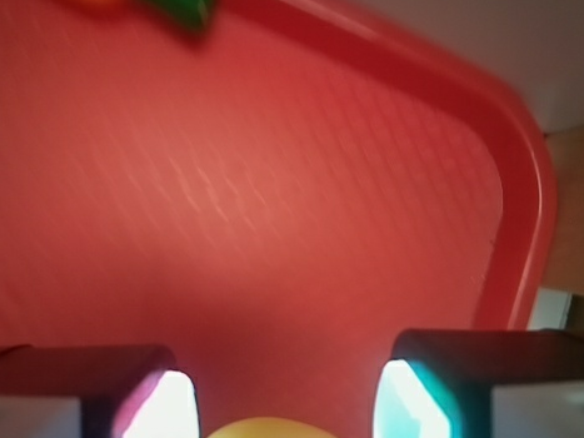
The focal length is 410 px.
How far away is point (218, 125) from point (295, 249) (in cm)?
6.4

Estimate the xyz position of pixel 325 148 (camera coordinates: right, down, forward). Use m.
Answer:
(0.016, -0.033, 0.192)

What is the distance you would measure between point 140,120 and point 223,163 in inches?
1.53

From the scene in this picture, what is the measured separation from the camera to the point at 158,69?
6.77 inches

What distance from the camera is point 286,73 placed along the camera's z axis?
7.37 inches

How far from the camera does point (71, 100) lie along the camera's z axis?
16.2 cm

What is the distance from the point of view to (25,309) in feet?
0.510

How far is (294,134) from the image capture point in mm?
187

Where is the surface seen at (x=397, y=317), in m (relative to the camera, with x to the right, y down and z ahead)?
(0.050, 0.047, 0.199)

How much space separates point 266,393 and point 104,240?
0.316 feet

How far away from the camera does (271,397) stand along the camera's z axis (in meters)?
0.181

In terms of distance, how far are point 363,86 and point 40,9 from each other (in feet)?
0.477

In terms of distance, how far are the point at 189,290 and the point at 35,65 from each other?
0.370 ft

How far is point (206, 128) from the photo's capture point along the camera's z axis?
0.581 feet

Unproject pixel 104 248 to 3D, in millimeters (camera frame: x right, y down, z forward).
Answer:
(-77, 12, 165)

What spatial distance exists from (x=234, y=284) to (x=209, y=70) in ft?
0.308

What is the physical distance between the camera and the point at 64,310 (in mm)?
159

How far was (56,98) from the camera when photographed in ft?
0.528
